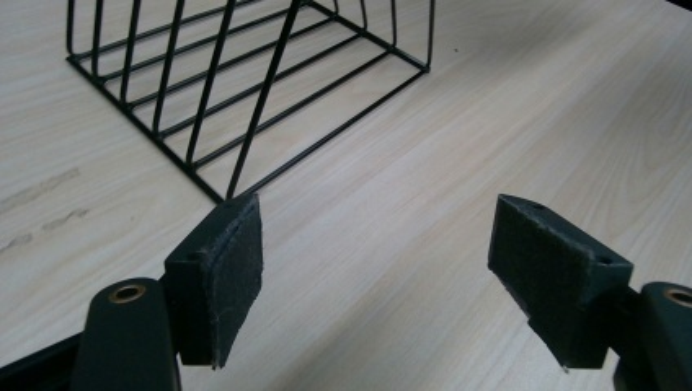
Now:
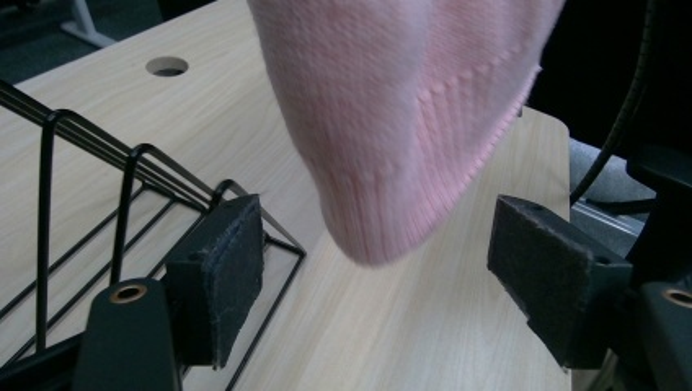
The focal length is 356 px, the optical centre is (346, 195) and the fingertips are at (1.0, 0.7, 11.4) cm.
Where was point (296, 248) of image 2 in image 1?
[424, 64]
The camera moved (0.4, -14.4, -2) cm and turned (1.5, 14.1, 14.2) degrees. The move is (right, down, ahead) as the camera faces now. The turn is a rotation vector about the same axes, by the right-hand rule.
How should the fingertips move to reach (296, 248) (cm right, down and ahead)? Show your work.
Match in image 1: (424, 64)
Lens distortion: small
With the camera's turn undone = (424, 64) rotated by (-1.5, -14.1, -14.2) degrees = (303, 72)
Parallax in y = 72 − 248 = -176 px
Pixels from centre = 72 − 195 = -123 px
Depth = (focal length × move down − pixels from centre × move ahead) ÷ parallax = (356 × (-14.4) − (-123) × (-2)) ÷ (-176) = (-5126.4 − 246) ÷ (-176) = -5372.4 ÷ (-176) = 30.5 cm
Right of the camera = (x − centre x) × depth ÷ focal length = (296 − 346) × 30.5 ÷ 356 = -4.3 cm
Down from the camera = (y − centre y) × depth ÷ focal length = (248 − 195) × 30.5 ÷ 356 = 4.5 cm
From the fingertips = (right, down, depth) − fingertips = (-4.3, 4.5, 30.5) − (1.0, 0.7, 11.4) = (-5.3, 3.8, 19.1) cm
Between the fingers? no
